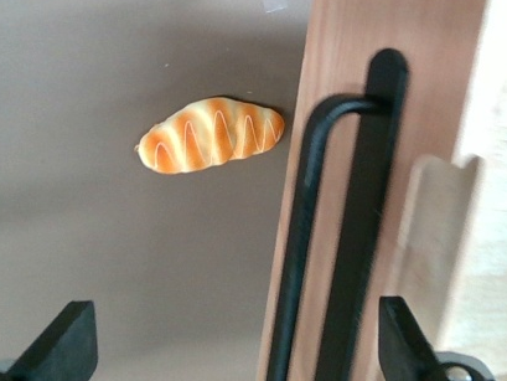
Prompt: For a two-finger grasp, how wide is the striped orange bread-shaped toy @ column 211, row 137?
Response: 5.9 cm

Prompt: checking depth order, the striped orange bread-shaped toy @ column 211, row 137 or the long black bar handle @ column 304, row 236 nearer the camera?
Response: the long black bar handle

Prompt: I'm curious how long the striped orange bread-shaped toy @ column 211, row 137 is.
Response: 13.9 cm

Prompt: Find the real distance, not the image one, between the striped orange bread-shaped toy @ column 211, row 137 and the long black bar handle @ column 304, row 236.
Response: 22.3 cm

